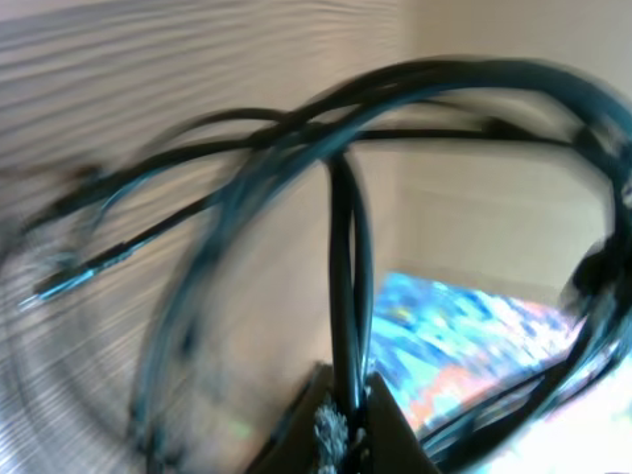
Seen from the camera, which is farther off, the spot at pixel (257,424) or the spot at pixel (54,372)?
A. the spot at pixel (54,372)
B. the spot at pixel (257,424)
B
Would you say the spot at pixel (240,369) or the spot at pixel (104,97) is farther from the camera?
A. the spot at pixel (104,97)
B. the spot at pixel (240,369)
B
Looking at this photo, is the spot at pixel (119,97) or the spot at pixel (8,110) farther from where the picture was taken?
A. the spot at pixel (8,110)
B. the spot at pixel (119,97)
B
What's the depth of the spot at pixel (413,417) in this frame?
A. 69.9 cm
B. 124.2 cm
B
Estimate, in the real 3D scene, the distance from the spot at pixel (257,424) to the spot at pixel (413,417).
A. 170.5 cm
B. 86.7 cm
B
